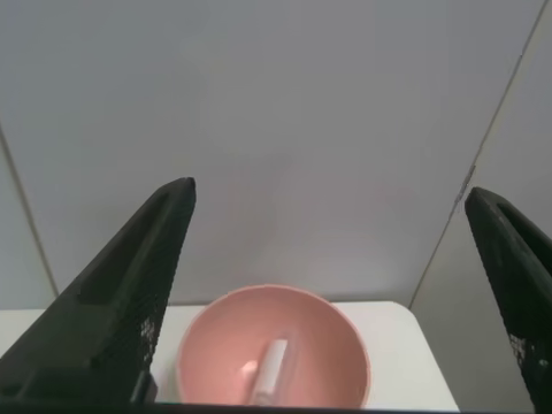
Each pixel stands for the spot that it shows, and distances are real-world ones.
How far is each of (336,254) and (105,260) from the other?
0.330 metres

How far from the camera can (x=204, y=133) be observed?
0.302 meters

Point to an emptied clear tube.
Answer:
[270, 368]

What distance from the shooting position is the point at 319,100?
29.4cm

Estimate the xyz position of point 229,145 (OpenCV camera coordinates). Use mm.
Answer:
(-37, -50, 309)

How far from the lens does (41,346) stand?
0.067m

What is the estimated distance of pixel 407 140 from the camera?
323 mm

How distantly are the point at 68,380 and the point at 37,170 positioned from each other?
0.967ft

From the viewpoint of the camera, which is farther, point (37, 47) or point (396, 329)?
point (396, 329)

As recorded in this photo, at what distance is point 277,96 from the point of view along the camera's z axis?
0.289 m

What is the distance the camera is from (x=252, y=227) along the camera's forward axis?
36.2 cm

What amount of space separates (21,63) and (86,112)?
0.155ft

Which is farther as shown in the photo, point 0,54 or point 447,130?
point 447,130

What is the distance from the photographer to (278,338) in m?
0.352

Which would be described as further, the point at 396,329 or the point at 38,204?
the point at 396,329

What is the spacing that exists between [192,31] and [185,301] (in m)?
0.274

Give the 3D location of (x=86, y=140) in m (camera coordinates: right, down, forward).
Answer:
(-0.145, -0.051, 0.295)

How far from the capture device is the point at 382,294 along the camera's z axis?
44.5 centimetres
